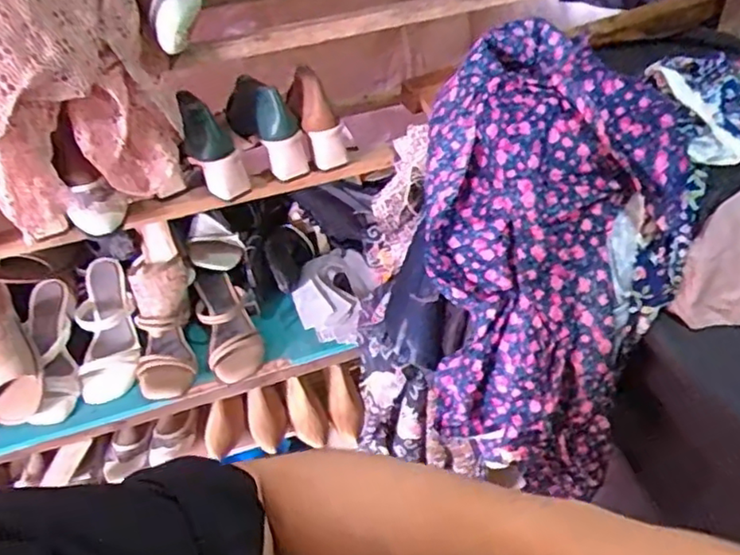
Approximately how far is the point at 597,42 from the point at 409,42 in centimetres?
47.2

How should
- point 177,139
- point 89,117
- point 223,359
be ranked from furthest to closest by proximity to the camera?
point 223,359
point 177,139
point 89,117

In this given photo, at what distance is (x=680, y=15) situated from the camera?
1.179 metres

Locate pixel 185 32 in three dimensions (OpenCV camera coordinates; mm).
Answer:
(-218, -290, 750)

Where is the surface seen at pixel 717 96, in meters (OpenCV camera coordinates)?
(0.397, -0.207, 0.727)

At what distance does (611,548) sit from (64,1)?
2.352 feet

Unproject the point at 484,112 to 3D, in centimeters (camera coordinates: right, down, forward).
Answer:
(12.8, -18.5, 71.1)

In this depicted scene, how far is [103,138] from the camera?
2.567 ft

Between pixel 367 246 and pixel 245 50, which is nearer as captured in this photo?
pixel 245 50

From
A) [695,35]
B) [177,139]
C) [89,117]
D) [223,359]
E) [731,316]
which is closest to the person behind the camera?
[731,316]

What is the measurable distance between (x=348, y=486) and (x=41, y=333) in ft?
2.757

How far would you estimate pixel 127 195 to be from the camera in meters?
0.869

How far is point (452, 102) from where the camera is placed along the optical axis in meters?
0.744

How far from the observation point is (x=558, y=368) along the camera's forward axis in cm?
69.2

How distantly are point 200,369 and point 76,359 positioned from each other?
197 mm

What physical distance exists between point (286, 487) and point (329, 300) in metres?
0.688

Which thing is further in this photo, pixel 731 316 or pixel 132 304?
pixel 132 304

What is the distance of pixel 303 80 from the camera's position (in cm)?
91.5

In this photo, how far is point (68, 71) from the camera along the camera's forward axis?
0.662 meters

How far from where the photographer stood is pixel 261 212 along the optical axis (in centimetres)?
120.2

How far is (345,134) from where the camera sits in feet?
4.367

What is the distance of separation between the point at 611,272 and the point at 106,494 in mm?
515
